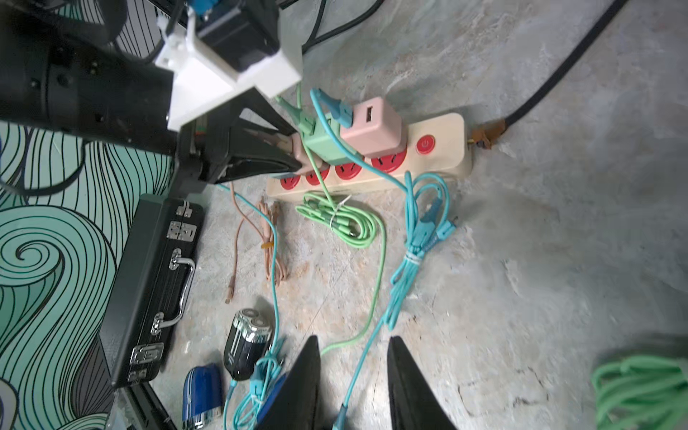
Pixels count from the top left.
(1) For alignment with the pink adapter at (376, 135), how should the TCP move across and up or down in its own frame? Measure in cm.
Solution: 1.9cm to the right, then 5.4cm up
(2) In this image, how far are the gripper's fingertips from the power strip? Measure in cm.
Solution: 16.2cm
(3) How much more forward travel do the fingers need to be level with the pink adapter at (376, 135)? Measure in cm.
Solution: 13.3cm
